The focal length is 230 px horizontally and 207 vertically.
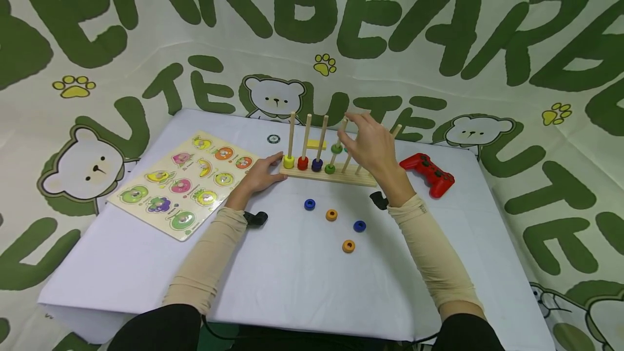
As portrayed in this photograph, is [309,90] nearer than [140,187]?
No

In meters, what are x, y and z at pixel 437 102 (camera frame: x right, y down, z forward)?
(0.330, -0.223, 0.623)

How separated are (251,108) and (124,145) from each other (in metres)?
0.347

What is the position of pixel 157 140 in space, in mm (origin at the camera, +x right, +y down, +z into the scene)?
(-455, -109, 642)

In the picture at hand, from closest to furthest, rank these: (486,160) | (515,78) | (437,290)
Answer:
(437,290) < (515,78) < (486,160)

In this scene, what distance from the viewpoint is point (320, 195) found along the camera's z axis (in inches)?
23.67

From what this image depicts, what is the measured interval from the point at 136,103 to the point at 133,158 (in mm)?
153

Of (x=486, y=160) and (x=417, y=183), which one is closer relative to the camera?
(x=417, y=183)

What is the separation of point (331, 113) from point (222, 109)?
351 mm

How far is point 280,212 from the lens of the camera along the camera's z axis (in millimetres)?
551

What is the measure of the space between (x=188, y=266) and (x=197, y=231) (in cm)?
13.8

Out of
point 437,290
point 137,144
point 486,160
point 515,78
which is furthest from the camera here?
point 486,160

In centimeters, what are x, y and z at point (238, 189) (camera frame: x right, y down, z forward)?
(-17.2, 3.6, 49.5)

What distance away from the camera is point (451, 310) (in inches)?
12.55

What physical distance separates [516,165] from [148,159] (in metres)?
1.009

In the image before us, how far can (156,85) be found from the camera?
0.566m

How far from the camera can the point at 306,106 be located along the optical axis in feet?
2.272

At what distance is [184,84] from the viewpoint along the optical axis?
2.150ft

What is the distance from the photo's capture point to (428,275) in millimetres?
373

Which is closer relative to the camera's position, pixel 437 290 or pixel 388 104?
pixel 437 290

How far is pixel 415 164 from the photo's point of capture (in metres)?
0.657

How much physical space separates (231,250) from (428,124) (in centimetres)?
67.2

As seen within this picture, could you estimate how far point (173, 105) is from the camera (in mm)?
680
